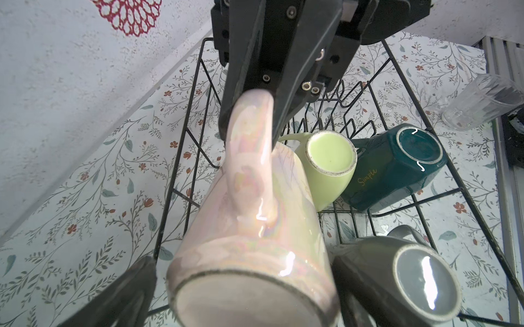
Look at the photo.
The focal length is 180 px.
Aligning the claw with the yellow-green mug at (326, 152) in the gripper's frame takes 95 millimeters to the right and 2 millimeters up.
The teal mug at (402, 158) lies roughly 203 millimeters from the fingertips.
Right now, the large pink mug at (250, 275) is 30 millimeters from the gripper tips.
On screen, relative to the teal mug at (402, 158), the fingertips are lower.
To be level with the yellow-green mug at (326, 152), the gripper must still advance 131 millimeters.
